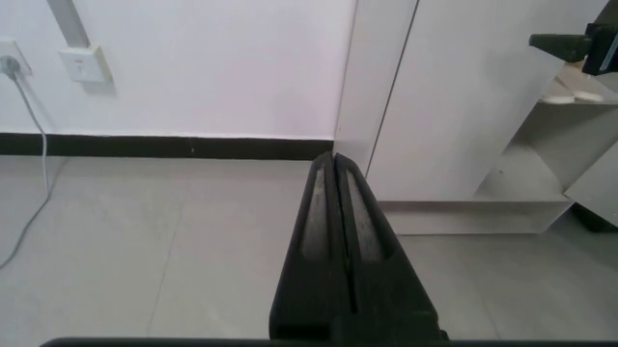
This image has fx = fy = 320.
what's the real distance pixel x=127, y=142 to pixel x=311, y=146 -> 39.3 cm
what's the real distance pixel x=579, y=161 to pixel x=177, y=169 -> 77.5 cm
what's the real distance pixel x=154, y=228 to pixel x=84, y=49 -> 33.1 cm
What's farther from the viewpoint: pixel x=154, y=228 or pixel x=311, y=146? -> pixel x=311, y=146
